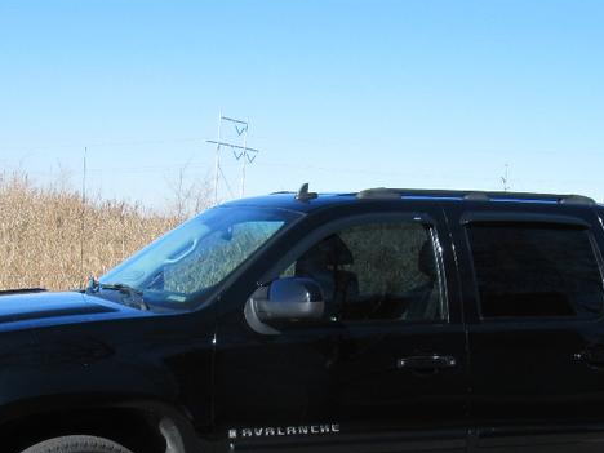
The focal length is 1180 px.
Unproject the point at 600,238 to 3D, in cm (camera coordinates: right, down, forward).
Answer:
(159, 6, 621)

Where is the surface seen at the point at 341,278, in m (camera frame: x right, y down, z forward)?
(0.19, 0.25, 5.58)

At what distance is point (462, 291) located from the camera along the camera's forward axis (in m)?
5.71

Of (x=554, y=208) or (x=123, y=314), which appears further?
(x=554, y=208)

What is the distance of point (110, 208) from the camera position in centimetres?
1986

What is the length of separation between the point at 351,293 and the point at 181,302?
0.80 m

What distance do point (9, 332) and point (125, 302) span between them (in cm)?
78

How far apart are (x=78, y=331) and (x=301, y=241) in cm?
115

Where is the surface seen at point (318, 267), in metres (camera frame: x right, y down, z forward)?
(0.08, 0.20, 5.57)

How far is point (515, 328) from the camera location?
18.8 feet

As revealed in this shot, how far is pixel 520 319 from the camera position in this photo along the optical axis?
578cm

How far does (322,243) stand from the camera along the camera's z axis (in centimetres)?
561

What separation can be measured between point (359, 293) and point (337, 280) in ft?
0.40

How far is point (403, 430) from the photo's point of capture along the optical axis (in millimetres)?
5433

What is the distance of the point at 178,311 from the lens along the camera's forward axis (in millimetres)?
5287

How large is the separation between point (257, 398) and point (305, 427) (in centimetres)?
27

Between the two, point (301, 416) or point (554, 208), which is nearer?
point (301, 416)

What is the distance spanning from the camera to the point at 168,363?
5.09 meters

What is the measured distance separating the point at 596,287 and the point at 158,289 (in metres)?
2.25

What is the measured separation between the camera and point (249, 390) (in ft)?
17.0
